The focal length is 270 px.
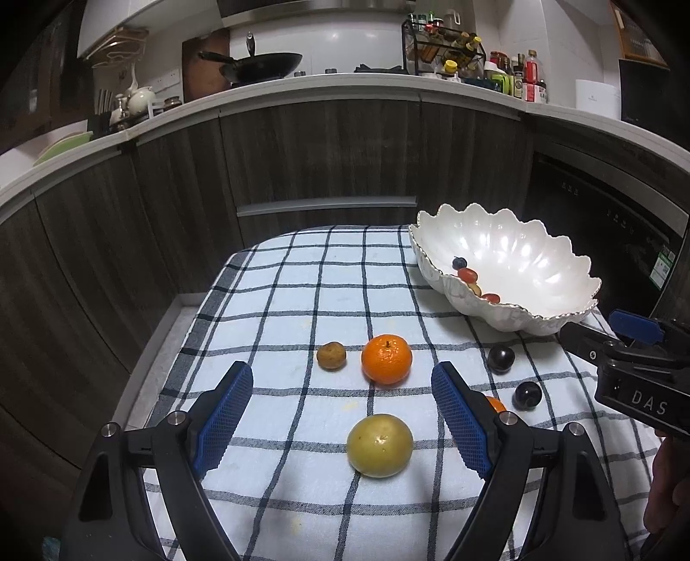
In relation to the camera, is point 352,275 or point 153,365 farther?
point 153,365

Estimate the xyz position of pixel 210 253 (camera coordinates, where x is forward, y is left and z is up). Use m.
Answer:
(0.897, 0.491, 0.152)

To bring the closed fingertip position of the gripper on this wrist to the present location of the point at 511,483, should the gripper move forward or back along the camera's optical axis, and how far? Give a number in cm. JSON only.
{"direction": "back", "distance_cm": 8.7}

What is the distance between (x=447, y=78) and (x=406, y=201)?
0.603 metres

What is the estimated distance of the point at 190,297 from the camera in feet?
3.377

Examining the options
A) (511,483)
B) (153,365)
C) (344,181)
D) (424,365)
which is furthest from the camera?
(153,365)

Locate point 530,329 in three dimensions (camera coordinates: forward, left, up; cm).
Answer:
(22.1, -19.4, -3.6)

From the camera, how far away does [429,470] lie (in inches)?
6.38

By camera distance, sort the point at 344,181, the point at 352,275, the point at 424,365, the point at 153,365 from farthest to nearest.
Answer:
the point at 153,365
the point at 344,181
the point at 352,275
the point at 424,365

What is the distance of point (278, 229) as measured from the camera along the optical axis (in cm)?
84.7

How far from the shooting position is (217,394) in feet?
0.270

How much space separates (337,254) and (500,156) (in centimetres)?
70.9

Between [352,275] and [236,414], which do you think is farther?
[352,275]

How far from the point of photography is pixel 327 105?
0.603 m

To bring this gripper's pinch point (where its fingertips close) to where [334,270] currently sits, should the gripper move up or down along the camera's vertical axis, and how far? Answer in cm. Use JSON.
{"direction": "up", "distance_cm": 6.8}

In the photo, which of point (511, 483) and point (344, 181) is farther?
point (344, 181)

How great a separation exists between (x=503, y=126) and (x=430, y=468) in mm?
917

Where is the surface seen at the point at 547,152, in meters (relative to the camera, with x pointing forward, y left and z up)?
(0.534, -0.628, 0.432)

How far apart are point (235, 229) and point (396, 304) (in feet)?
2.350

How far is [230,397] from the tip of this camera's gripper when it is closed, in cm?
6.1

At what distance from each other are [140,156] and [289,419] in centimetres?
97.2

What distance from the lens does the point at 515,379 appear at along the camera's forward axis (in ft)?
0.712

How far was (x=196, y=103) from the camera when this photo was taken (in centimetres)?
53.8

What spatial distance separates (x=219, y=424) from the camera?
0.242 feet

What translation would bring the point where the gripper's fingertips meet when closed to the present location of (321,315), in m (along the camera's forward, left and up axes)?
(0.177, 0.023, 0.010)

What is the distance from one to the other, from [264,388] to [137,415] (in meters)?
0.812

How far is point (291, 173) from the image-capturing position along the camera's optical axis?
0.731m
